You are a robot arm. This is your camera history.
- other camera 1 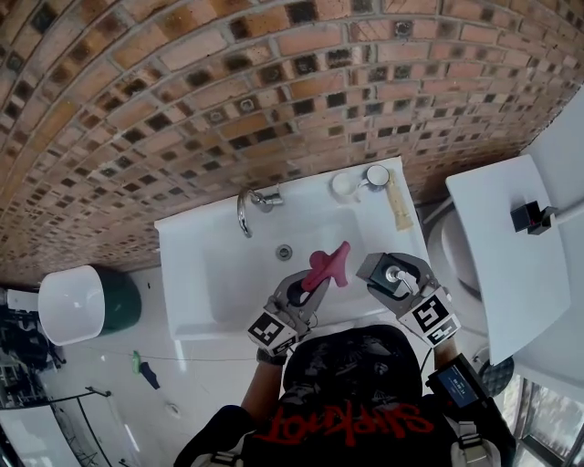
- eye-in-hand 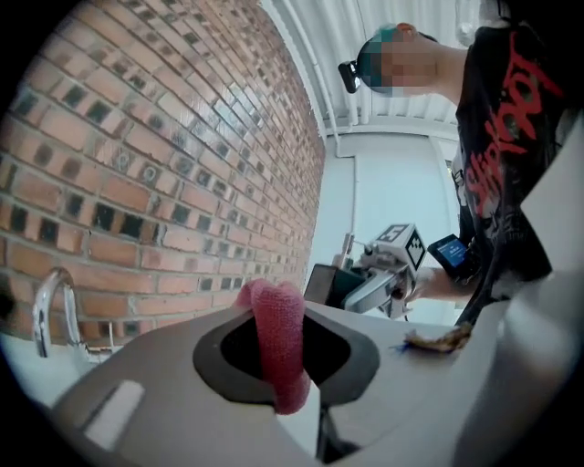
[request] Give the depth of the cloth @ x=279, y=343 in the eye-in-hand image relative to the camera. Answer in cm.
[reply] Around 5.8 cm.
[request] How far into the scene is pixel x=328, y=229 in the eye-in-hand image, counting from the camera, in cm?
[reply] Around 135.8 cm.
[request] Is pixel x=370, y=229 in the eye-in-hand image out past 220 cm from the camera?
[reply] Nope.
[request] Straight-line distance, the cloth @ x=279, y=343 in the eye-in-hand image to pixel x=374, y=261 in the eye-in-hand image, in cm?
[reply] Around 22.1 cm.
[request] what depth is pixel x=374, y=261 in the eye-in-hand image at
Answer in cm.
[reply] Around 22.1 cm.
